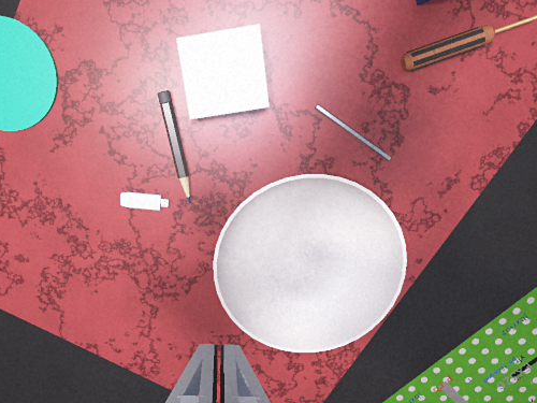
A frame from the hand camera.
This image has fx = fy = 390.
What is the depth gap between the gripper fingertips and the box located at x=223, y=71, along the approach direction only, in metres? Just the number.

0.224

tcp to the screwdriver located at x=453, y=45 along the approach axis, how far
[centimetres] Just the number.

23.3

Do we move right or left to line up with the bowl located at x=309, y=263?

right

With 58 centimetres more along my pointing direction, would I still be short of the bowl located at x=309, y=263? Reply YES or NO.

NO

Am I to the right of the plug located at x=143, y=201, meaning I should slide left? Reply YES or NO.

YES

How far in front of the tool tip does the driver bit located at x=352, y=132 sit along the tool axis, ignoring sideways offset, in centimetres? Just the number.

24.6

